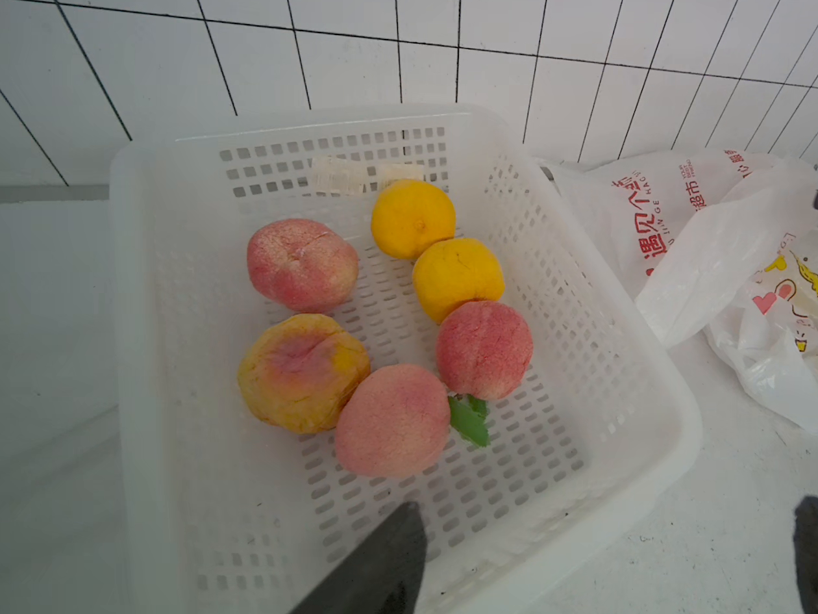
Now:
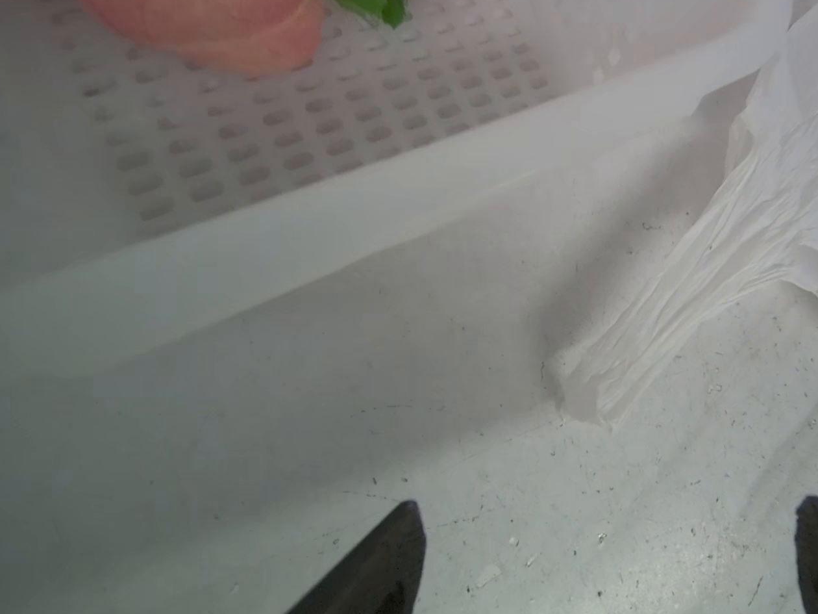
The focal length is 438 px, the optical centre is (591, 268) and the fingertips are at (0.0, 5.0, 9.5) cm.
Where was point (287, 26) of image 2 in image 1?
[432, 454]
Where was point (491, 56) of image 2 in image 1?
[535, 428]
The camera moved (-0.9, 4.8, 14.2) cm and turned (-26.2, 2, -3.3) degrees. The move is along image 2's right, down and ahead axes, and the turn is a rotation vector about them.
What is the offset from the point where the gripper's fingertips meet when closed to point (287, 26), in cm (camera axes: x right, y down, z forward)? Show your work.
Match in image 1: (432, 454)
Lens distortion: small, but non-square pixels can throw off triangulation
Depth by eye ≈ 14.4 cm
Right of the camera ≈ -10.1 cm
Down from the camera ≈ -7.4 cm
From the fingertips = (right, down, depth) - fingertips = (-10.1, -7.4, 14.4) - (0.0, 5.0, 9.5) = (-10.1, -12.4, 4.9) cm
Is that point where the fingertips would close? no
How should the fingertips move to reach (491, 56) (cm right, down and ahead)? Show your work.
Match in image 1: (535, 428)
Lens distortion: small, but non-square pixels can throw off triangulation
Depth by eye ≈ 21.3 cm
Right of the camera ≈ -4.9 cm
Down from the camera ≈ -9.7 cm
From the fingertips = (right, down, depth) - fingertips = (-4.9, -9.7, 21.3) - (0.0, 5.0, 9.5) = (-4.9, -14.7, 11.8) cm
Is that point where the fingertips would close? no
